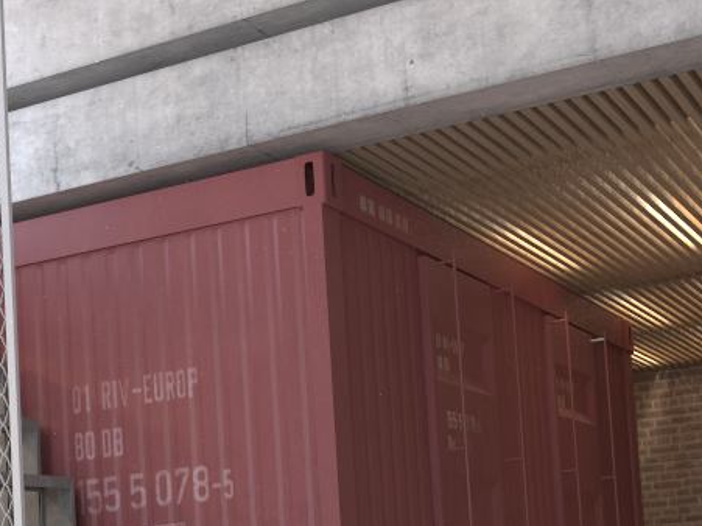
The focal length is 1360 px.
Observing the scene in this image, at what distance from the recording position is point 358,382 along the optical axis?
6.03 metres

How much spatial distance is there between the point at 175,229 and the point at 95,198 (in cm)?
58

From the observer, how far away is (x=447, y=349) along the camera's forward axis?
6.99 metres

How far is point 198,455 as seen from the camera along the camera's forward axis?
6.01 m

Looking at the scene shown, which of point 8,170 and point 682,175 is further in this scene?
point 682,175

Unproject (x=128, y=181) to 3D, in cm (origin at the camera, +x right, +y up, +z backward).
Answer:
(-102, 37, -640)

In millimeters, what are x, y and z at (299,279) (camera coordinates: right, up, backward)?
(-221, -74, -5936)

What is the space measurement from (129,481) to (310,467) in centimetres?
94

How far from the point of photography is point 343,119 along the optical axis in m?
5.84

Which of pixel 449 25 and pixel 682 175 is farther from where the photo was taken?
pixel 682 175

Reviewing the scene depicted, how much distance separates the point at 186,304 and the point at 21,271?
98 centimetres

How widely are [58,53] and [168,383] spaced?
1.67m

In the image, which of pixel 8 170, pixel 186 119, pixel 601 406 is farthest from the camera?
pixel 601 406

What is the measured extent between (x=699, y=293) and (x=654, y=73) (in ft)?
14.4

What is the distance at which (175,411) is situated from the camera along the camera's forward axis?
6101 mm

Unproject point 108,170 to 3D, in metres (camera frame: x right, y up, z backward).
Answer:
(-1.11, 0.41, -6.36)

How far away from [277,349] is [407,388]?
842 mm

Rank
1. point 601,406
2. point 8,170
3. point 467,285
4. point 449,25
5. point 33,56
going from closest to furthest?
point 8,170 < point 449,25 < point 33,56 < point 467,285 < point 601,406

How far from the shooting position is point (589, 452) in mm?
8852

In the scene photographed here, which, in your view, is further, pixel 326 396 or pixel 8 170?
pixel 326 396

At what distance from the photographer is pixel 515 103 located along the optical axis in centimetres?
577

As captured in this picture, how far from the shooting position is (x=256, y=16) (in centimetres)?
615

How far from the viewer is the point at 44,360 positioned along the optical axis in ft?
21.3
